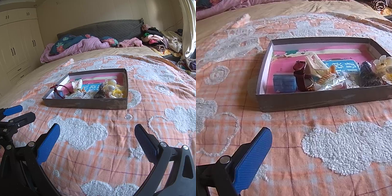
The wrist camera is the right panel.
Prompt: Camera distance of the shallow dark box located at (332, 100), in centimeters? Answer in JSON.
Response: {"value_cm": 24.5}

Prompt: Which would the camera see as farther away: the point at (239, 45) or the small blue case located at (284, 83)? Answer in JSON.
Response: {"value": "point at (239, 45)"}

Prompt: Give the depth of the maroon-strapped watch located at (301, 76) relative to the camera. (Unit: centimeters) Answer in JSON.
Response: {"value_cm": 22.6}

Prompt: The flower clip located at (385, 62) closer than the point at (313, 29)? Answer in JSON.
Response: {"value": true}

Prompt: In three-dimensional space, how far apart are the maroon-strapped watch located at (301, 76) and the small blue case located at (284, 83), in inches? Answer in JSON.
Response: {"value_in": 2.1}

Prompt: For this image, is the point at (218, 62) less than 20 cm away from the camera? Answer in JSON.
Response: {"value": false}

